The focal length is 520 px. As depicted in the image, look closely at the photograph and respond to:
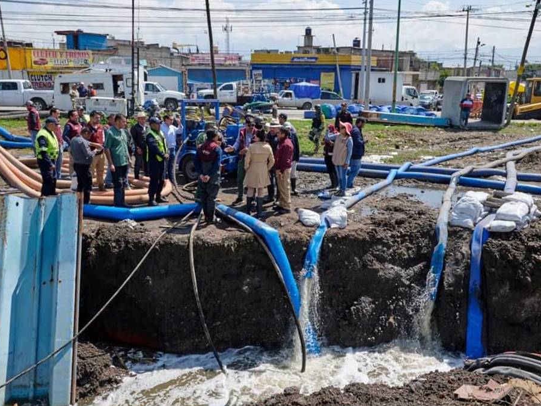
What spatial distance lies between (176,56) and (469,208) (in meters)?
48.9

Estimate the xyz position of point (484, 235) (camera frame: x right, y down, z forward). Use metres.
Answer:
(3.26, 0.50, 7.93)

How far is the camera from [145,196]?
30.8 ft

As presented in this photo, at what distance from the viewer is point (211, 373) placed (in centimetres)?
738

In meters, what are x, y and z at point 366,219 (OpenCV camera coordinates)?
(1.63, 0.28, 8.83)

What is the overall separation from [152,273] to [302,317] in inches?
91.0

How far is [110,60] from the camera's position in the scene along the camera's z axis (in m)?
33.4

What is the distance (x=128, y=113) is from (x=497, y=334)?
62.6ft

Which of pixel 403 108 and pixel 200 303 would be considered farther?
pixel 403 108

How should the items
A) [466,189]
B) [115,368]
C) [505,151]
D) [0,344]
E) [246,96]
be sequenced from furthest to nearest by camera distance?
[246,96] → [505,151] → [466,189] → [115,368] → [0,344]

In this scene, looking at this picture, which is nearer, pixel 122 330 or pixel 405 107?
pixel 122 330

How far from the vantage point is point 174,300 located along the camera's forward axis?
7.73 meters

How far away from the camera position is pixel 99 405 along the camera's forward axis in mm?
6661

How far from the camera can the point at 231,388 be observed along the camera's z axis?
23.1ft

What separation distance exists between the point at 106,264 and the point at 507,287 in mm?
5992

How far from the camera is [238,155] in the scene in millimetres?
10675

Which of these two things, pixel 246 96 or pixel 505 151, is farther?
pixel 246 96

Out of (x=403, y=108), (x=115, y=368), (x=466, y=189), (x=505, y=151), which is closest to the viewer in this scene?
(x=115, y=368)

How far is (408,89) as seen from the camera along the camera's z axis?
35.8 metres

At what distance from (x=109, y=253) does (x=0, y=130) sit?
1046cm

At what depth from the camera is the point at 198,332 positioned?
309 inches

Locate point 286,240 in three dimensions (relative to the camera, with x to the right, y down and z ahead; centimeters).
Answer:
(24, 58, 787)

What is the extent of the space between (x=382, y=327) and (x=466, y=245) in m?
1.83
